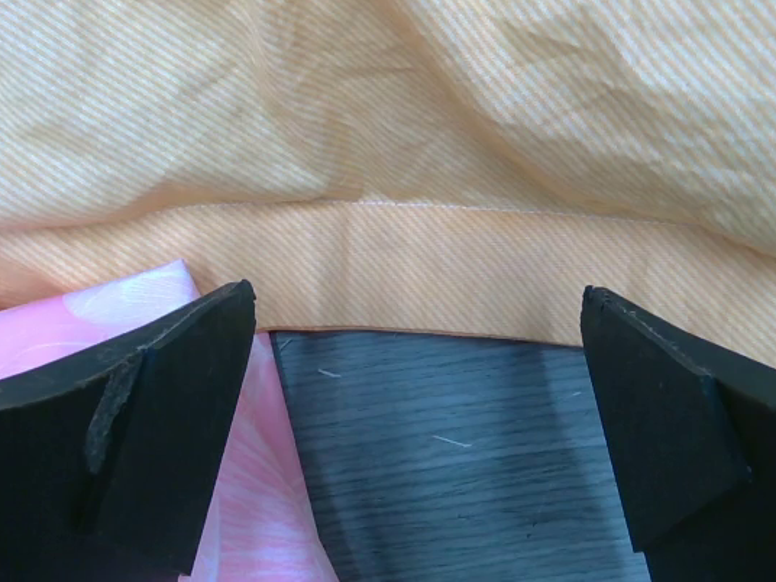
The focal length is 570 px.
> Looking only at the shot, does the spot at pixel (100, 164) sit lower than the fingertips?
No.
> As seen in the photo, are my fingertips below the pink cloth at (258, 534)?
No.
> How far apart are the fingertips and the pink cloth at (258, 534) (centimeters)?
~7.3 cm.
